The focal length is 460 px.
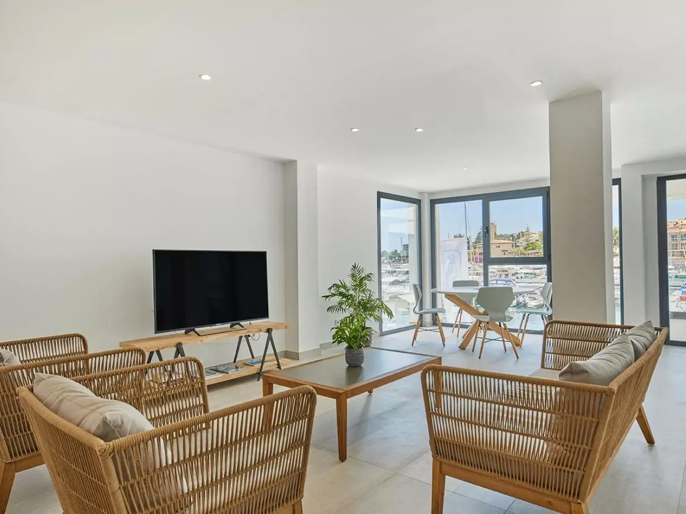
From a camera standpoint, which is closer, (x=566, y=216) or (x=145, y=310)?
(x=566, y=216)

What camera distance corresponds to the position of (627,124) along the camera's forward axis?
4197mm

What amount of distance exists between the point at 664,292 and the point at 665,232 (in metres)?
0.78

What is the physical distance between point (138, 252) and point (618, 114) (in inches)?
174

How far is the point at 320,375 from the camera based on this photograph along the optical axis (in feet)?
10.3

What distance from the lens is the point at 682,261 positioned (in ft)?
18.8

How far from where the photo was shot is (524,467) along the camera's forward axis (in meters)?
1.67

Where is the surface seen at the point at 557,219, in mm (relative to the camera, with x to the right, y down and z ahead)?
(1626, -284, 3441)

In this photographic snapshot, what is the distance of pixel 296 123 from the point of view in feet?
13.2

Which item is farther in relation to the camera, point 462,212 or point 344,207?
point 462,212

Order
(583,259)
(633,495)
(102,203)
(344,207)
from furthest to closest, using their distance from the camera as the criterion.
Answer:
(344,207) → (102,203) → (583,259) → (633,495)

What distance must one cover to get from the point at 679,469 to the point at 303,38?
3077 mm

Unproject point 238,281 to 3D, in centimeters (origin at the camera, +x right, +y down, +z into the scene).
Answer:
(-105, 25, 459)

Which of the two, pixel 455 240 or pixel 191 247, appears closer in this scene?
pixel 191 247

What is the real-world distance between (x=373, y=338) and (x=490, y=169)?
2.90 meters

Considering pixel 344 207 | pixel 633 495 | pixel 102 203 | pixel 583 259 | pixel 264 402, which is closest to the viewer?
pixel 264 402

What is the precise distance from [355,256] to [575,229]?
359 cm

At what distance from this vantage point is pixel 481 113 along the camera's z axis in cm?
383

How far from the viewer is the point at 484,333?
18.7 feet

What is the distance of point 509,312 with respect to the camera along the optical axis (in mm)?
7384

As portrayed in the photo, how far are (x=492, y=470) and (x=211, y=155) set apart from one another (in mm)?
4134

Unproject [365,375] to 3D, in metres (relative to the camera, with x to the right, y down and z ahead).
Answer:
(0.15, 0.81, 3.11)

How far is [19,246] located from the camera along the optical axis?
137 inches
